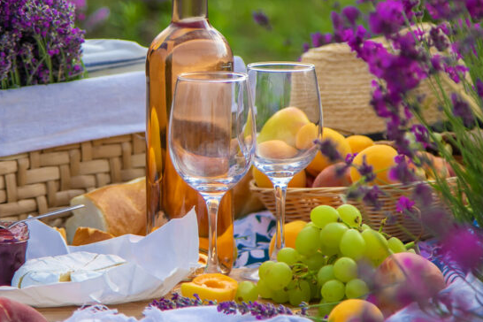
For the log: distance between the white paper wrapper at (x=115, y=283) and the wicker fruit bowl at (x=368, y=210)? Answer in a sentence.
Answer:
The white paper wrapper at (x=115, y=283) and the wicker fruit bowl at (x=368, y=210) are 0.8ft apart.
